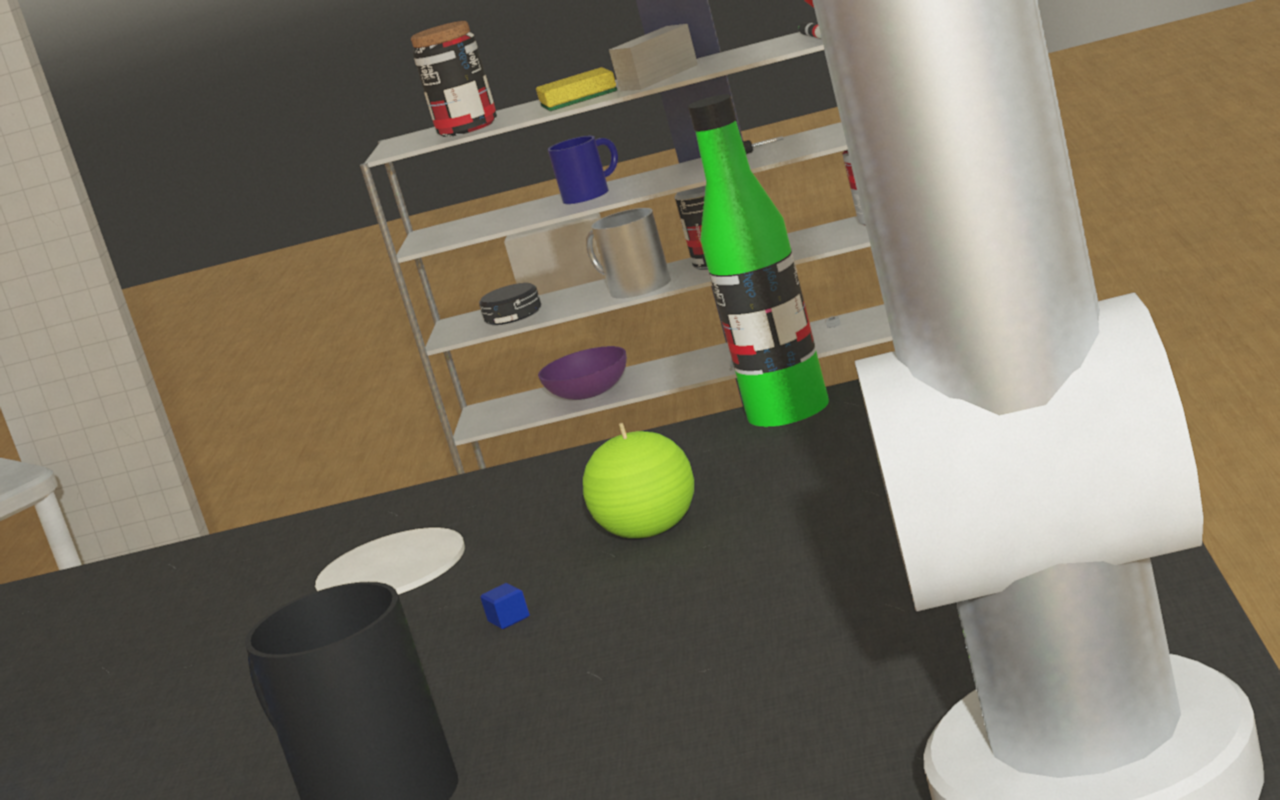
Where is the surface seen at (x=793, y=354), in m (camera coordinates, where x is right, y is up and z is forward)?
(0.108, 0.032, 1.405)

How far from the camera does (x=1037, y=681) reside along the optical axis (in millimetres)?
813

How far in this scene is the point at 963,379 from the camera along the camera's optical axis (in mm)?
775

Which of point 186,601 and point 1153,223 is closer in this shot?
point 186,601

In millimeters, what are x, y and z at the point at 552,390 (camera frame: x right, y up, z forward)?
(-124, 13, 2843)

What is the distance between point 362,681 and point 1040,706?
1.122 ft

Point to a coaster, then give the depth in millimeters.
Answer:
(397, 560), 1354 millimeters

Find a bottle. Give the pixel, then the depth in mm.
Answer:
[754,278], 1384 mm

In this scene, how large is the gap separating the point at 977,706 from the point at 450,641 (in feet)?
1.348

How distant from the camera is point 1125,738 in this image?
2.689 feet

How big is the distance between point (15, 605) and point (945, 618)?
0.754m

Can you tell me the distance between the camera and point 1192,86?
487.4cm

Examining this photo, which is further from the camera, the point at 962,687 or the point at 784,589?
the point at 784,589

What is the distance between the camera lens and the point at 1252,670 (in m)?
0.936

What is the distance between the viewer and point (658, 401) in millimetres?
3676

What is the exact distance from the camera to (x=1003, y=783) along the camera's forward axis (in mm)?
834

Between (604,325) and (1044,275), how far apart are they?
11.477 ft

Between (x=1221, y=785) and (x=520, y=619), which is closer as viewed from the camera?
(x=1221, y=785)

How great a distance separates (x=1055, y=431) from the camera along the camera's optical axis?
0.769 m
